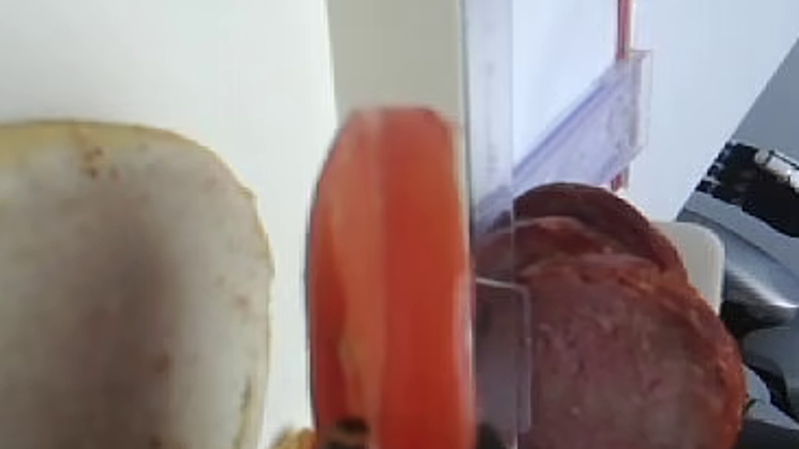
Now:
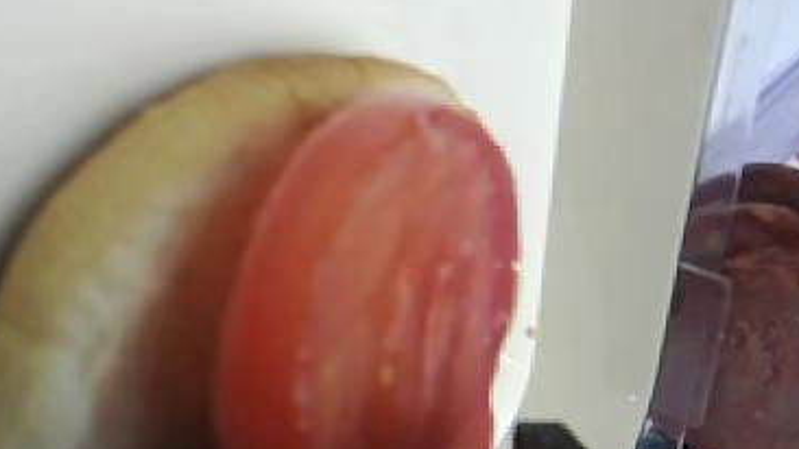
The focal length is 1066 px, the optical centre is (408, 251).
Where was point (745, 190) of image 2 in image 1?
[531, 207]
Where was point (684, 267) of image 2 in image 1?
[480, 281]
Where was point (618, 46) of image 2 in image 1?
[375, 82]
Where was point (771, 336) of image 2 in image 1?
[570, 332]
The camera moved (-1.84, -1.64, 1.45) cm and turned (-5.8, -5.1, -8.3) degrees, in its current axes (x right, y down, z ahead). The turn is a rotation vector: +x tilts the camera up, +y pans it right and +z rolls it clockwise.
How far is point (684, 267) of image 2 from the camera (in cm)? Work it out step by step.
Same point in image 1: (480, 281)
Lens distortion: small
Without the rotation = (480, 281) rotated by (5.8, 5.1, 8.3) degrees = (579, 190)
Disparity in x = 579 − 684 = -105 px
Pixels from centre = 579 − 408 = 171 px
Depth = (focal length × move right − pixels from centre × move ahead) / disparity = (1066 × (-1.84) − 171 × 1.45) / (-105) = (-1961.44 − 247.95) / (-105) = -2209.39 / (-105) = 21.0 cm
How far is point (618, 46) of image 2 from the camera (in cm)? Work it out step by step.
Same point in image 1: (375, 82)
Lens distortion: small
Without the rotation = (375, 82) rotated by (5.8, 5.1, 8.3) degrees = (503, -27)
Disparity in x = 503 − 618 = -115 px
Pixels from centre = 503 − 408 = 95 px
Depth = (focal length × move right − pixels from centre × move ahead) / disparity = (1066 × (-1.84) − 95 × 1.45) / (-115) = (-1961.44 − 137.75) / (-115) = -2099.19 / (-115) = 18.3 cm
